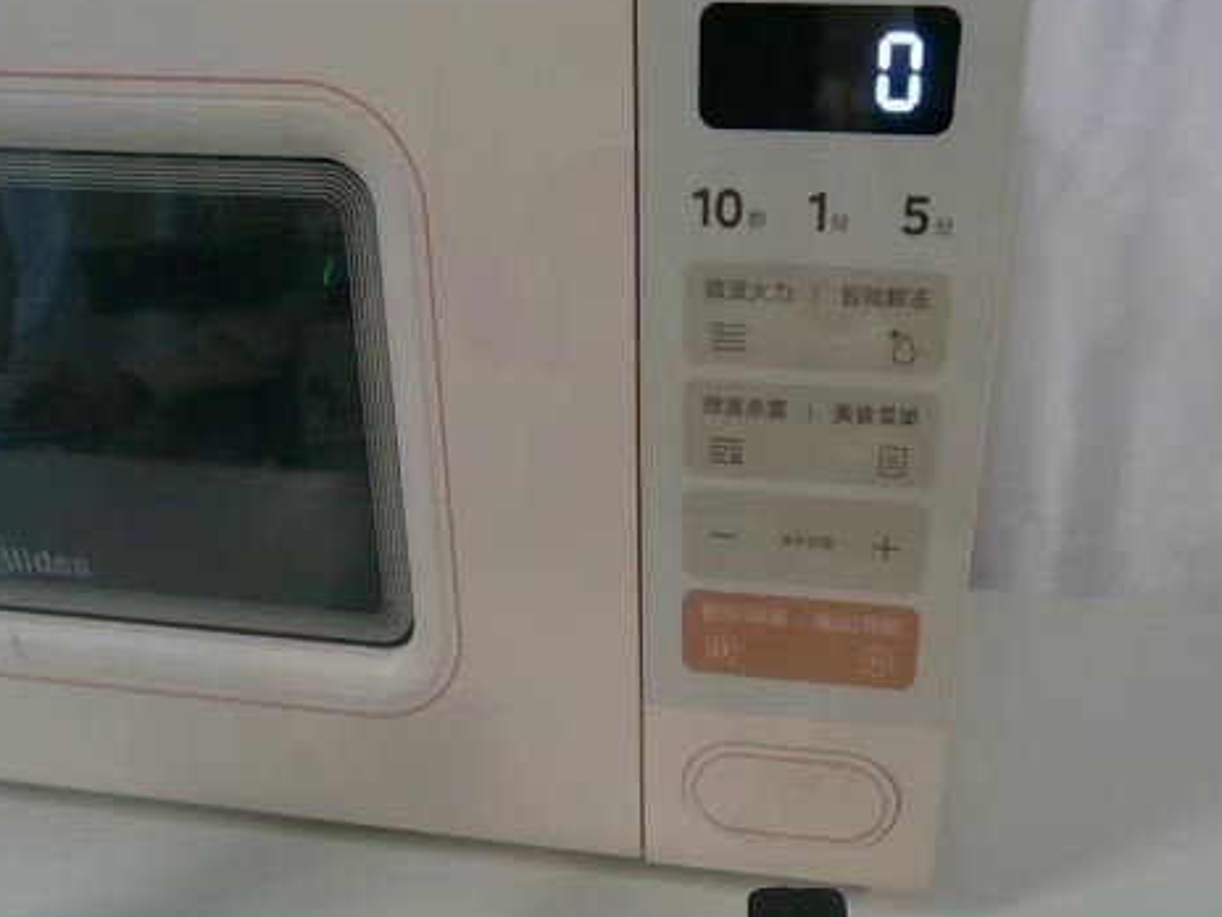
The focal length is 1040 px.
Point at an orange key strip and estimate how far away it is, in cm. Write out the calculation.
Position in the image: (799, 641)
Opposite edges: (683, 628), (916, 650)
Apparent size = sqrt((916 - 683)^2 + (650 - 628)^2) = 234 px
Actual size ≈ 5.8 cm
Depth = focal length * actual size / apparent size = 1040 * 5.8 / 234 = 25.8 cm
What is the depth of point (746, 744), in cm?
27.3
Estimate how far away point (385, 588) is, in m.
0.277
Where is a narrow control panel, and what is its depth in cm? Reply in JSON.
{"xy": [817, 393], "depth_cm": 23.6}
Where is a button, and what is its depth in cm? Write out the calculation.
Position in the image: (794, 794)
Opposite edges: (682, 781), (900, 805)
Apparent size = sqrt((900 - 682)^2 + (805 - 781)^2) = 219 px
Actual size ≈ 5.8 cm
Depth = focal length * actual size / apparent size = 1040 * 5.8 / 219 = 27.5 cm
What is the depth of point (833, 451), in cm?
24.0
